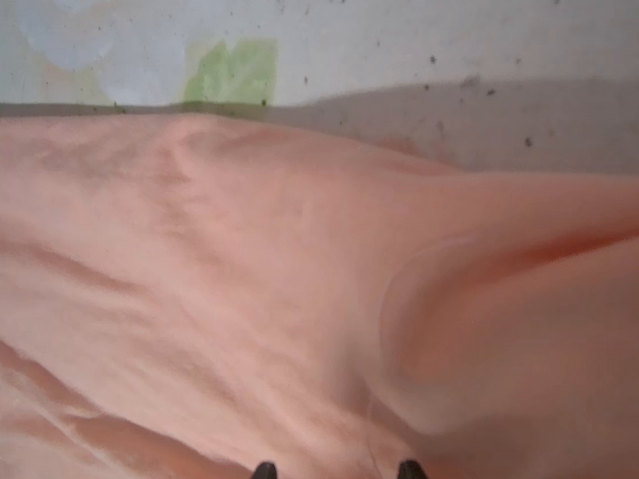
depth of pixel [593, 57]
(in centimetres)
The estimated depth of pixel [593, 57] from the camera is 7.9 centimeters.

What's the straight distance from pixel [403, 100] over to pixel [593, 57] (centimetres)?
The distance of pixel [403, 100] from pixel [593, 57] is about 4.0 centimeters.

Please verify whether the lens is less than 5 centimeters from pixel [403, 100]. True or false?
False

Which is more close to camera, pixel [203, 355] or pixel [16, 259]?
Checking pixel [203, 355] against pixel [16, 259], the one with less depth is pixel [203, 355].

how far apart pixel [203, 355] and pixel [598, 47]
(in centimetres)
Between pixel [203, 355] and pixel [598, 47], the distance is 13.1 centimeters.

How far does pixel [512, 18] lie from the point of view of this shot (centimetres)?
Measured from the camera, pixel [512, 18] is 8.5 centimeters away.

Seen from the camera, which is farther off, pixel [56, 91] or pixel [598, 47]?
Looking at pixel [56, 91] and pixel [598, 47], the one further back is pixel [56, 91].

